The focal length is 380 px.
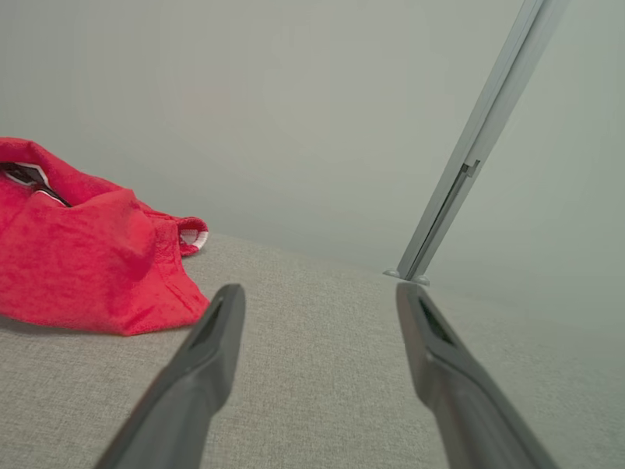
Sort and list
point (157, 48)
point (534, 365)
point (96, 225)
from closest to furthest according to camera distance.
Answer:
point (96, 225)
point (534, 365)
point (157, 48)

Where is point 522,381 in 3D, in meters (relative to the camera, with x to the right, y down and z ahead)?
(0.206, 0.144, 0.351)

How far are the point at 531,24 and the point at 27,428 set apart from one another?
0.796 meters

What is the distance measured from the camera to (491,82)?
0.654 metres

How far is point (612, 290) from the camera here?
0.831 metres

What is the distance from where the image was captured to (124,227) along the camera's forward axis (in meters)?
0.307

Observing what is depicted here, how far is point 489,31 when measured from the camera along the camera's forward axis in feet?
2.035

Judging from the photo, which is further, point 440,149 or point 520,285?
point 520,285

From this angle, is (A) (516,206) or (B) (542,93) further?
(A) (516,206)

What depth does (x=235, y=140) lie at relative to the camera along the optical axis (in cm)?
68.8

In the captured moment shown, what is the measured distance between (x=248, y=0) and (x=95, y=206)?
46.0 centimetres

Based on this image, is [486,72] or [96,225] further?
[486,72]

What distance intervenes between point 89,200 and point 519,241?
0.780m

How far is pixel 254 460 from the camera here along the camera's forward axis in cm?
20.9

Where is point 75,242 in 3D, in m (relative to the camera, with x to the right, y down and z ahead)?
(-0.159, 0.006, 0.262)

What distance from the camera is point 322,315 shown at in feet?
1.151

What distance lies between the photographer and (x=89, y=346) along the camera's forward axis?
0.249 meters

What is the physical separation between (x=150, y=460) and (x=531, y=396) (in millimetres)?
375

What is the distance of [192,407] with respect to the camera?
0.237ft

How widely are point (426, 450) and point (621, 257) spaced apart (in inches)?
32.49

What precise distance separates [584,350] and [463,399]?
1.786ft

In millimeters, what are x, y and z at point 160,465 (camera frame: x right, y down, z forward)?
(-25, 38, 61)

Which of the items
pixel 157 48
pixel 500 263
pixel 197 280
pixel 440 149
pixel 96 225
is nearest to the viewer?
pixel 96 225
